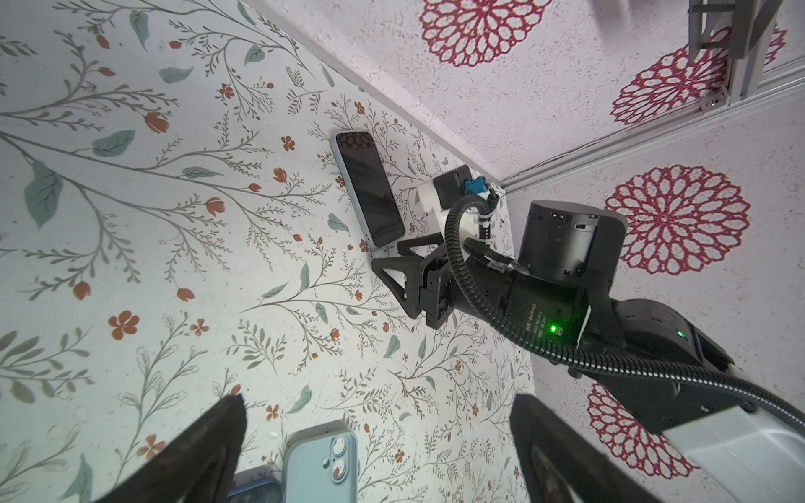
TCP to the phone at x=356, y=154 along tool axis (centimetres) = 32.2
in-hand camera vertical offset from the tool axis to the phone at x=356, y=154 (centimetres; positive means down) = -2.6
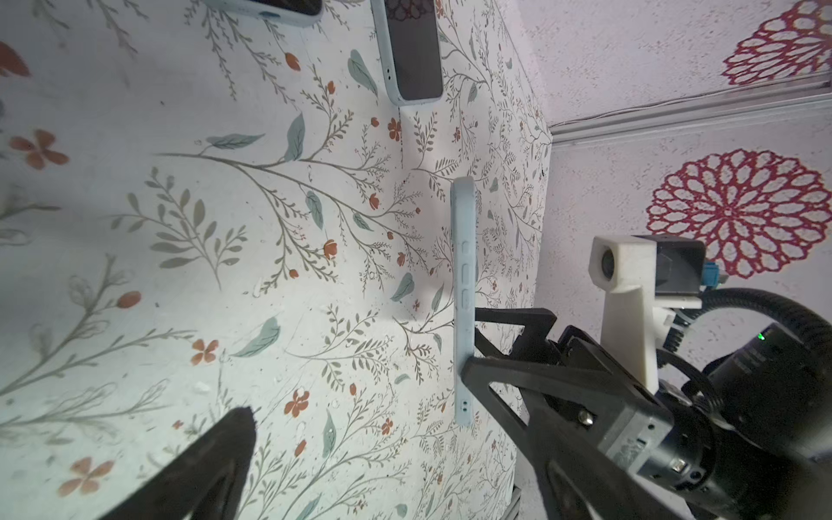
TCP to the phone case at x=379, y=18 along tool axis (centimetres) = 20.1
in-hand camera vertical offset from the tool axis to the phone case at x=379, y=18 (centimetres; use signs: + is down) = -13.8
